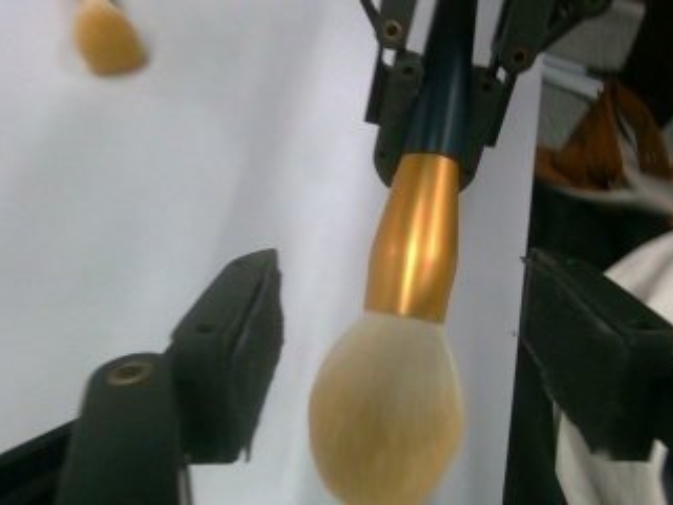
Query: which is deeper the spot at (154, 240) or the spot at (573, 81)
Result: The spot at (573, 81)
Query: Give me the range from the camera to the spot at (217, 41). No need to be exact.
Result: 27 cm
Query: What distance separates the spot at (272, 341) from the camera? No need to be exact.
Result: 9 cm
